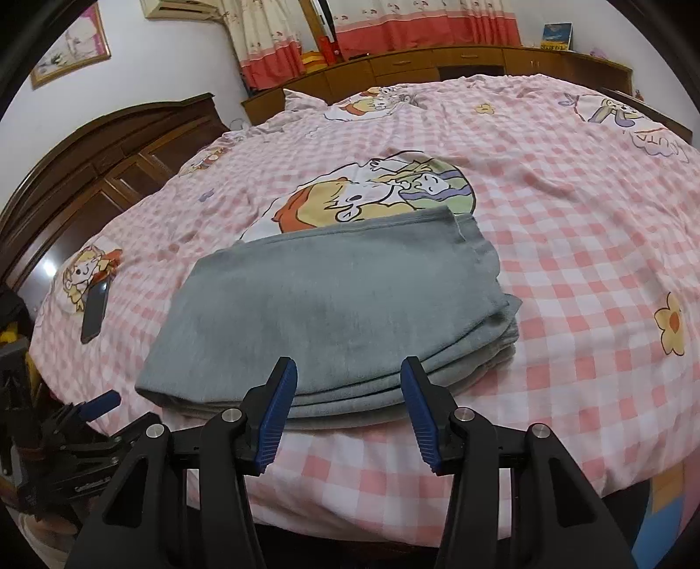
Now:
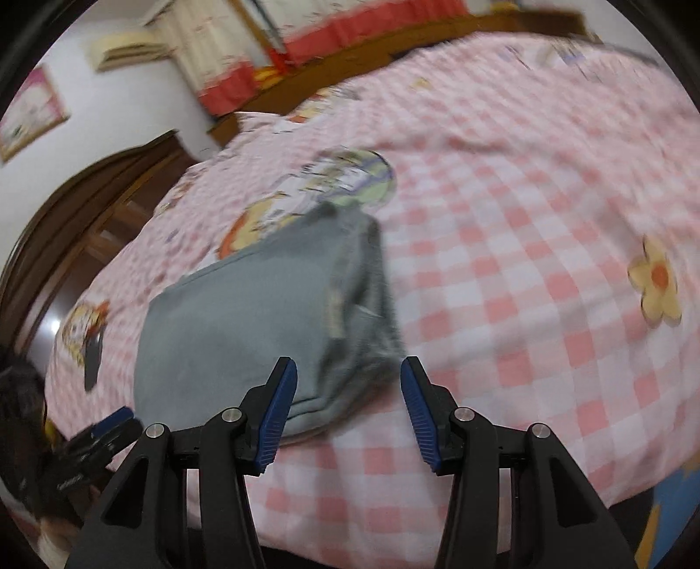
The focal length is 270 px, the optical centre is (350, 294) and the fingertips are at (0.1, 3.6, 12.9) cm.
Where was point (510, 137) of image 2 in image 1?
[575, 187]
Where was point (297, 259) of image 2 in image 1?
[404, 250]
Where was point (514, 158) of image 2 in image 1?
[577, 206]
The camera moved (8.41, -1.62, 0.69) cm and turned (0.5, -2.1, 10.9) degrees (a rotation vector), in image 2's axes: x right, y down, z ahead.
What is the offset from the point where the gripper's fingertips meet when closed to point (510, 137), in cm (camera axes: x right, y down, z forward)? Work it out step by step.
In image 1: (575, 187)
Lens distortion: too large to triangulate
Estimated depth ≈ 19.6 cm
Right of the camera ≈ 15.7 cm
Down from the camera ≈ -15.4 cm
Offset = (right, down, depth) - fingertips = (15.7, -15.4, 19.6) - (0.1, 3.6, 12.9) = (15.6, -19.0, 6.7) cm
Between the fingers? no
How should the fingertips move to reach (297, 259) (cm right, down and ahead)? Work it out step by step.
In image 1: (404, 250)
Lens distortion: small
Without the rotation = (404, 250) rotated by (-0.5, 2.1, -10.9) degrees = (405, 242)
Shift in x = 405 - 297 = 108 px
Pixels from centre = 405 - 350 = 55 px
Depth = (focal length · move right - pixels from centre · move ahead) / shift = (270 · 8.41 - 55 · 0.69) / 108 = (2270.7 - 37.95) / 108 = 2232.75 / 108 = 20.7 cm
Right of the camera = (x - centre x) · depth / focal length = (297 - 350) · 20.7 / 270 = -4.1 cm
Down from the camera = (y - centre y) · depth / focal length = (259 - 294) · 20.7 / 270 = -2.7 cm
Offset = (right, down, depth) - fingertips = (-4.1, -2.7, 20.7) - (0.1, 3.6, 12.9) = (-4.2, -6.3, 7.8) cm
Between the fingers? no
